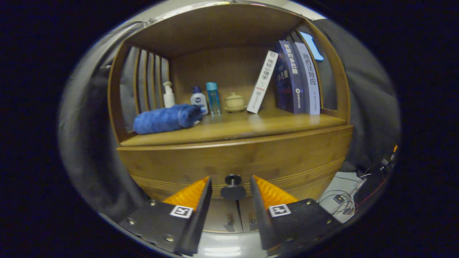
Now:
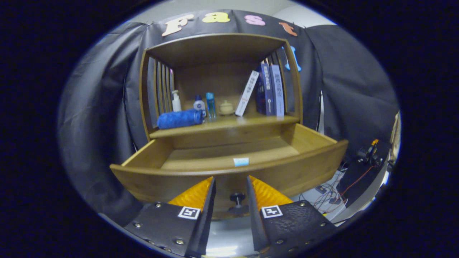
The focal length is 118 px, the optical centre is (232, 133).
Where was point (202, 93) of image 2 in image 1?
[202, 84]
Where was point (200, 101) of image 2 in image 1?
[199, 94]
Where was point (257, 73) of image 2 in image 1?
[276, 54]
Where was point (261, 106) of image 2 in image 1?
[284, 99]
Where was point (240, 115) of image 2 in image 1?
[254, 112]
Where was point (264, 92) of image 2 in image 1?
[289, 78]
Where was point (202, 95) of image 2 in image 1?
[202, 86]
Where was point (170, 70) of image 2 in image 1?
[163, 59]
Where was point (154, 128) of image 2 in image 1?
[129, 133]
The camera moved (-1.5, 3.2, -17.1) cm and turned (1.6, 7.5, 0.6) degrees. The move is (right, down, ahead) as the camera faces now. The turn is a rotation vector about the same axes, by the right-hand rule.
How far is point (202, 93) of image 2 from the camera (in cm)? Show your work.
In image 1: (202, 84)
Lens distortion: too large to triangulate
Depth: about 62.1 cm
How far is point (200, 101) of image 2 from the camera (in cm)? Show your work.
In image 1: (199, 94)
Lens distortion: too large to triangulate
Depth: about 56.9 cm
